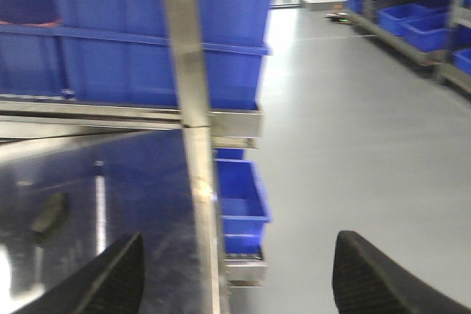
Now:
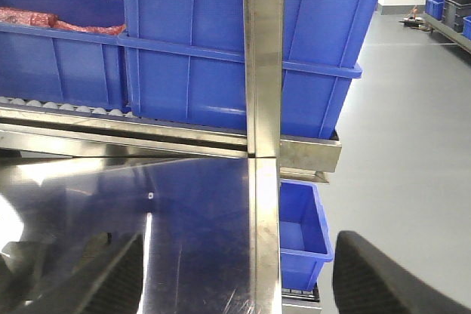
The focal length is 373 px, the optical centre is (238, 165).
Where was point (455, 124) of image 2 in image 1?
[377, 105]
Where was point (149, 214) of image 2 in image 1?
[99, 177]
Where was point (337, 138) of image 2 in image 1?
[257, 108]
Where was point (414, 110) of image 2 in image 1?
[342, 95]
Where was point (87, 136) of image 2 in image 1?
[34, 119]
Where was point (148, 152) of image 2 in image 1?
[93, 130]
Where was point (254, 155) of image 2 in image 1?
[188, 126]
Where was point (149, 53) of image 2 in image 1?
[85, 41]
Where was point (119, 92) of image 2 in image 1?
[61, 79]
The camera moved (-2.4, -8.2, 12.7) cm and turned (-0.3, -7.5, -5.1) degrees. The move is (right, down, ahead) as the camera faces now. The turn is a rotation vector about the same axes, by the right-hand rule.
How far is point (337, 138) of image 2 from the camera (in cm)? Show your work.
Same point in image 1: (257, 108)
Lens distortion: small
Without the rotation = (257, 108) rotated by (0.3, 7.5, 5.1) degrees = (312, 109)
Shift in y = 109 - 138 = -29 px
Pixels from centre = 109 - 165 = -56 px
Depth = (focal length * move down - pixels from centre * move ahead) / shift = (373 * (-8.2) - (-56) * 12.7) / (-29) = (-3058.6 - (-711.2)) / (-29) = -2347.4 / (-29) = 80.9 cm
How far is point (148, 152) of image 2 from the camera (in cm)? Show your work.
Same point in image 1: (93, 130)
Lens distortion: small
Without the rotation = (93, 130) rotated by (0.3, 7.5, 5.1) degrees = (150, 119)
Shift in y = 119 - 152 = -33 px
Pixels from centre = 119 - 165 = -46 px
Depth = (focal length * move down - pixels from centre * move ahead) / shift = (373 * (-8.2) - (-46) * 12.7) / (-33) = (-3058.6 - (-584.2)) / (-33) = -2474.4 / (-33) = 75.0 cm
